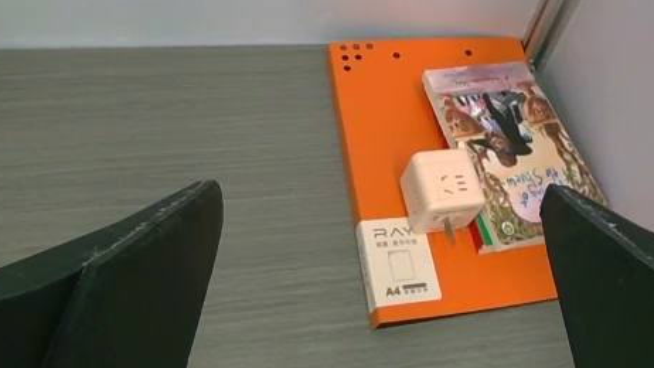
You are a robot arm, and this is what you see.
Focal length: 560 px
<question>From the camera's perspective, should a hand pushing the illustrated paper booklet sideways toward the gripper start on its left or right side?</question>
<answer>right</answer>
<question>In a Ken Burns effect going from the orange folder to the illustrated paper booklet, does the view drift left or right?</question>
<answer>right</answer>
<question>Ranking the objects by how close they appear to the image's bottom edge, closest first, does the illustrated paper booklet rank above the white cube-shaped plug adapter?</question>
<answer>no</answer>
<question>When listing objects in order starting from the image's right edge, does the white cube-shaped plug adapter come before or after the gripper?</question>
<answer>before</answer>
